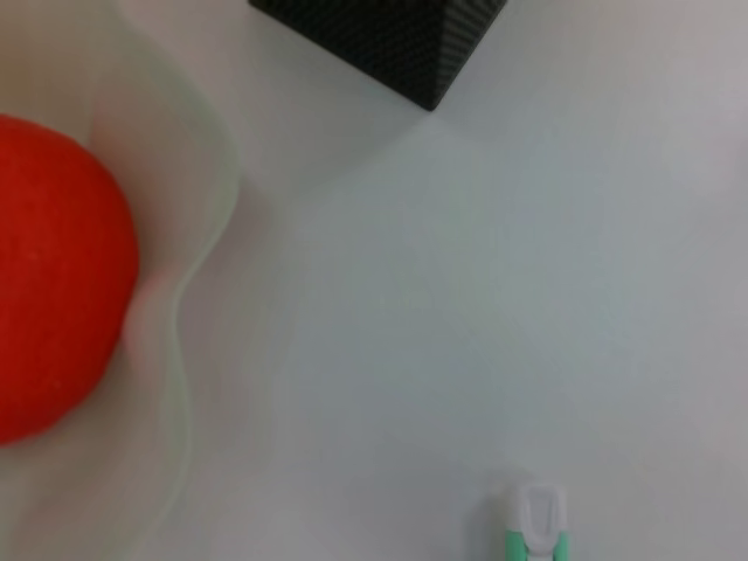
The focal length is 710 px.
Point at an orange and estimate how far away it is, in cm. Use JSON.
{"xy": [53, 275], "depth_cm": 16.8}
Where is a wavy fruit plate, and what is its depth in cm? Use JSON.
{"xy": [154, 310], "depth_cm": 16.1}
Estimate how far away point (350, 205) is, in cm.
21.8
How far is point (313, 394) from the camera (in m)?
0.207
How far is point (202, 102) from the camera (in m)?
0.175
